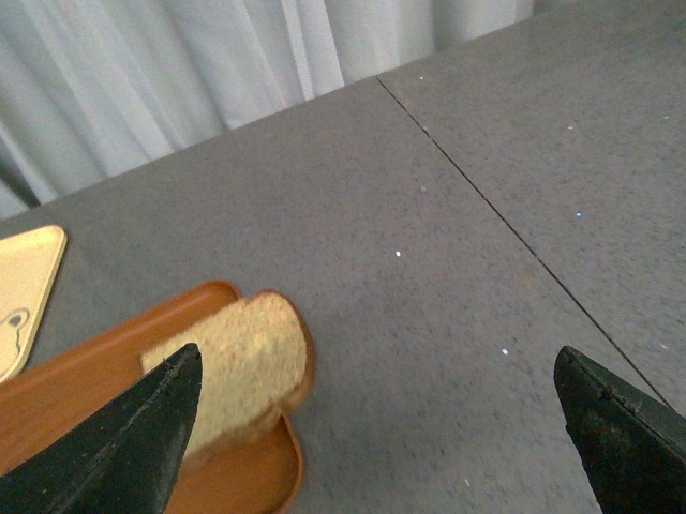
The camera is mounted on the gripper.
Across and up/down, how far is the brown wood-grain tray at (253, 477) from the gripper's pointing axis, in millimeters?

72 mm to the left / 212 mm down

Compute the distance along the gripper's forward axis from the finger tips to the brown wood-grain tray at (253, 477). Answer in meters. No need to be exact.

0.11 m

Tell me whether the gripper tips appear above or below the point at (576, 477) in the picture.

above

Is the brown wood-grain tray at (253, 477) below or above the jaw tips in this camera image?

below

